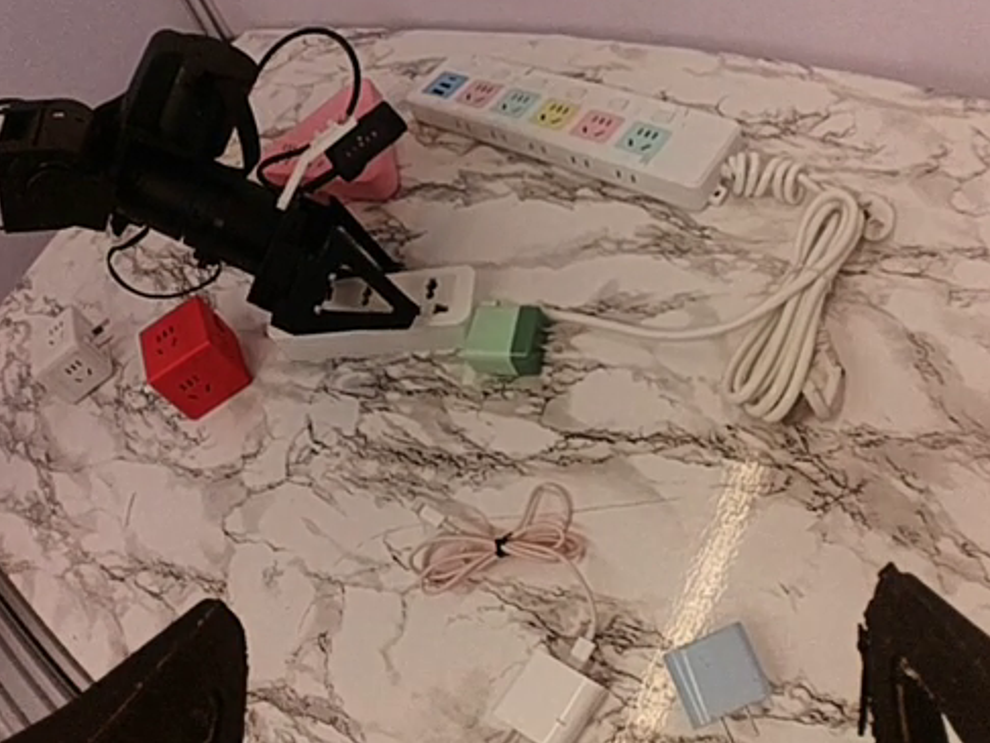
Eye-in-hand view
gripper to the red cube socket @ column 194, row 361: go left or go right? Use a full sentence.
Compared with the jaws, the red cube socket @ column 194, row 361 is off to the left.

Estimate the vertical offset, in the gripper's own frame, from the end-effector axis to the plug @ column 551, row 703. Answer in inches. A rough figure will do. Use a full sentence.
For the arm to point straight at the plug @ column 551, row 703, its up/down shift in the end effector's frame is 9 in down.

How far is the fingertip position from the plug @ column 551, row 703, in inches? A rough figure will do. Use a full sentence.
The distance separating the plug @ column 551, row 703 from the fingertips is 10 in.

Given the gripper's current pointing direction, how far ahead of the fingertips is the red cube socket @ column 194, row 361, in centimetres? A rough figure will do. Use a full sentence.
To be level with the red cube socket @ column 194, row 361, the gripper must still advance 33 cm.

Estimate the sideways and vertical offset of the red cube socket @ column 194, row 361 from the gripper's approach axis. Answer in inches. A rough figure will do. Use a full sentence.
In the gripper's frame, pointing the fingers straight at the red cube socket @ column 194, row 361 calls for a shift of 10 in to the left and 6 in down.

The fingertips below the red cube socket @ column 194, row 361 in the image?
Yes.

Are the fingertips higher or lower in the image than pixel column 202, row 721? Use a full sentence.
The fingertips are higher in the image.

